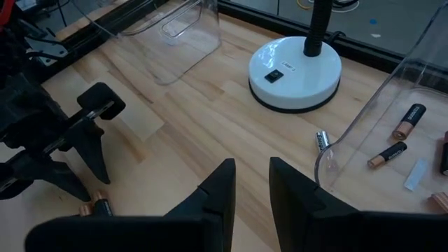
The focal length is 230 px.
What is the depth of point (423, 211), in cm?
20.8
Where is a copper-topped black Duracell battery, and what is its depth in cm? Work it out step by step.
Location: (414, 114)
Edge pixels: (397, 138), (421, 104)
Size in pixels = sqrt((421 - 397)^2 + (138 - 104)^2) = 42 px
Real size ≈ 4.7 cm
Distance from the camera = focal length * real size / size in pixels = 230 * 4.7 / 42 = 25.7 cm
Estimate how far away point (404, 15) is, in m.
1.59
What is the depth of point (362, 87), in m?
0.30
